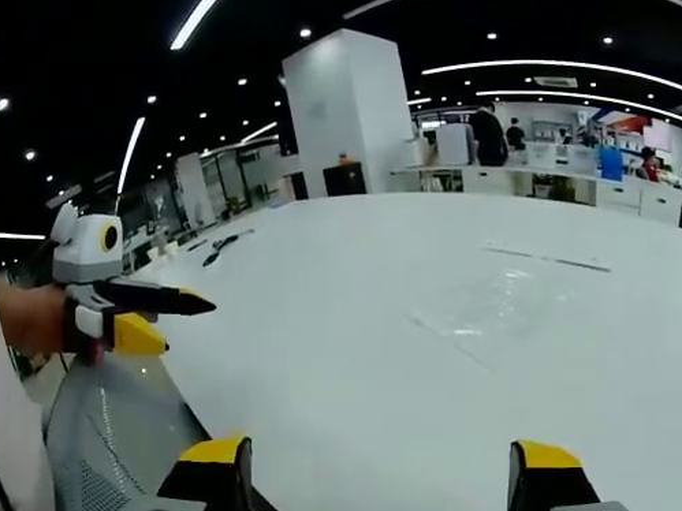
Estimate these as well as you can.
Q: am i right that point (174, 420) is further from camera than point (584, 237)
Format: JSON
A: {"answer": false}
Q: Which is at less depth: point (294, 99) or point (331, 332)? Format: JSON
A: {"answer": "point (331, 332)"}
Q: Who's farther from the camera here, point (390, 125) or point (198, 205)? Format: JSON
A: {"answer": "point (198, 205)"}
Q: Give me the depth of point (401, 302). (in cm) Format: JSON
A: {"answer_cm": 43.2}
